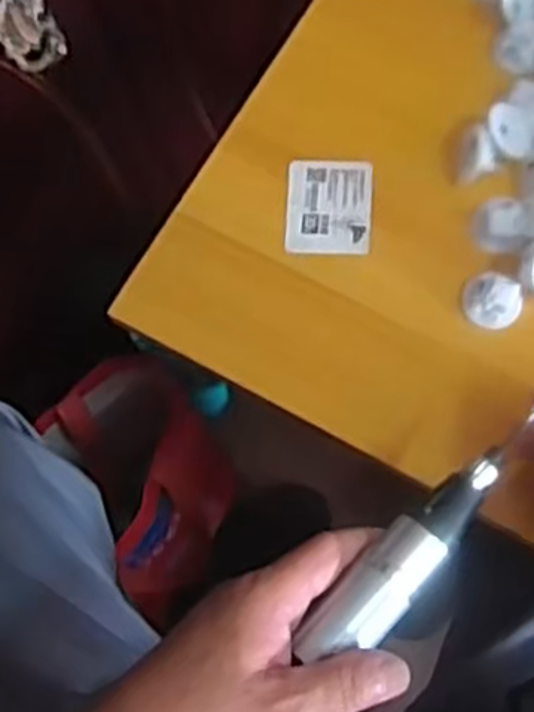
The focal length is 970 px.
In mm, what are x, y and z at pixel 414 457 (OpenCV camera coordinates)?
(81, 56, 526)

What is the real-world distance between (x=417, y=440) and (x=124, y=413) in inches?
16.60

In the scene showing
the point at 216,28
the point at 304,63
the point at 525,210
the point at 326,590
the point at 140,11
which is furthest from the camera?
the point at 216,28

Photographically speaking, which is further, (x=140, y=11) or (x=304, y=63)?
(x=140, y=11)

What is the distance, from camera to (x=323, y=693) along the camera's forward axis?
1.257 ft

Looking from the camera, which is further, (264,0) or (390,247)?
(264,0)

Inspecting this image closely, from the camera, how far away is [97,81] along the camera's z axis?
2.299 feet

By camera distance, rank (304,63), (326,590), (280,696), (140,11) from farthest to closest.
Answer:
(140,11) > (304,63) > (326,590) > (280,696)

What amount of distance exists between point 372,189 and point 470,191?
5.8 centimetres

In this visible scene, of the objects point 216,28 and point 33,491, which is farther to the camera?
point 216,28

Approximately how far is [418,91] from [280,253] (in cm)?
13.4

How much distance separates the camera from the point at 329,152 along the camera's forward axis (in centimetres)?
59.7

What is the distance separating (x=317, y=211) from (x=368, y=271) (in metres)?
0.047

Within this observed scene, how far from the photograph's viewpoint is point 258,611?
1.309ft

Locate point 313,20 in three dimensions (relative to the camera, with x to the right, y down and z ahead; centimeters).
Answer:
(3.0, -20.4, 62.7)

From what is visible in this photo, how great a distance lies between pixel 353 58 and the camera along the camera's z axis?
24.29 inches

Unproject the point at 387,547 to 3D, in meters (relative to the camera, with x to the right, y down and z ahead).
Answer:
(0.055, 0.087, 0.432)

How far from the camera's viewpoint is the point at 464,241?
0.574m

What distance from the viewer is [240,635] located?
39.1 cm

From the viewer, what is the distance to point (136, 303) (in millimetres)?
568

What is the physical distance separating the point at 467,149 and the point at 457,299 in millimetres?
86

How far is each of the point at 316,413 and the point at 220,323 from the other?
0.249ft

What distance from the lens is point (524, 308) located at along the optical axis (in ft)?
1.793
